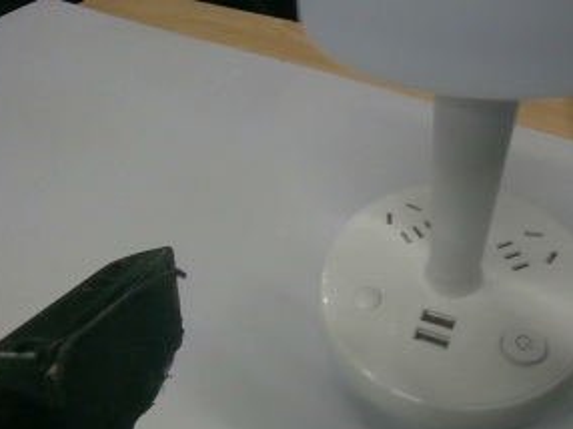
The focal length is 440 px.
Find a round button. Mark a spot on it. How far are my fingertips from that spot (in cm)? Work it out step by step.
Where the fingertips would meet: pixel (380, 265), depth ≈ 11.2 cm
Round button: pixel (521, 341), depth ≈ 16.6 cm
Ahead = object depth − fingertip depth = 16.6 − 11.2 = 5.4 cm
Right of the fingertips ≈ 5.8 cm
Down from the fingertips ≈ 3.2 cm
Distance = √(ahead² + right² + down²) = √(5.4² + 5.8² + 3.2²) = 8.5 cm
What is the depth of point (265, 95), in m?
0.35
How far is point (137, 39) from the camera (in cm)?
43.6
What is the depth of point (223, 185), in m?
0.28
